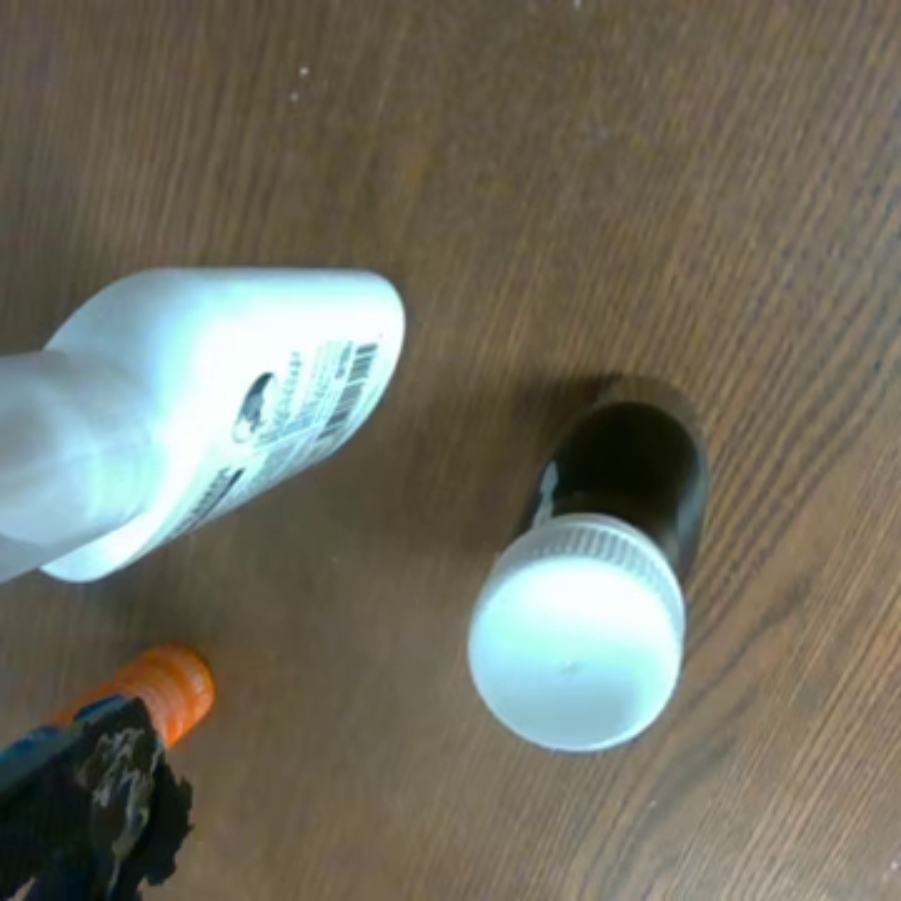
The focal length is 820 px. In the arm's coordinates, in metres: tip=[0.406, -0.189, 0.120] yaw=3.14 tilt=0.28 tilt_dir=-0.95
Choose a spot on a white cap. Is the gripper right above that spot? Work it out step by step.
White cap: at (594, 599)
Where the gripper would land: (567, 681)
Offset right in the picture ≈ 0.003 m
Offset up in the picture ≈ 0.012 m
Picture right, in the arm's axes = (cos(yaw), sin(yaw)) = (cos(3.14), sin(3.14)) = (-1.000, 0.002)
Picture up, in the arm's axes = (-sin(yaw), cos(yaw)) = (-0.002, -1.000)
Move = offset right × picture right + offset up × picture up = 0.003 × (-1.000, 0.002) + 0.012 × (-0.002, -1.000) = (-0.003, -0.012) m
Target = tip + move = (0.406, -0.189) + (-0.003, -0.012) = (0.403, -0.201) m
Length of the move = √((-0.003)² + (-0.012)²) = 0.012 m
Lined up (within 0.02 m)? 0.012 < 0.02, so yes
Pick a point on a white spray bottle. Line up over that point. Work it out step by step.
White spray bottle: at (106, 446)
Where the gripper would land: (567, 681)
Offset right in the picture ≈ -0.070 m
Offset up in the picture ≈ 0.029 m
Picture right, in the arm's axes = (cos(yaw), sin(yaw)) = (cos(3.14), sin(3.14)) = (-1.000, 0.002)
Picture up, in the arm's axes = (-sin(yaw), cos(yaw)) = (-0.002, -1.000)
Move = offset right × picture right + offset up × picture up = -0.070 × (-1.000, 0.002) + 0.029 × (-0.002, -1.000) = (0.070, -0.029) m
Target = tip + move = (0.406, -0.189) + (0.070, -0.029) = (0.476, -0.218) m
Length of the move = √(0.070² + (-0.029)²) = 0.076 m
Lined up before moving (within 0.02 m)? 0.076 ≥ 0.02, so no
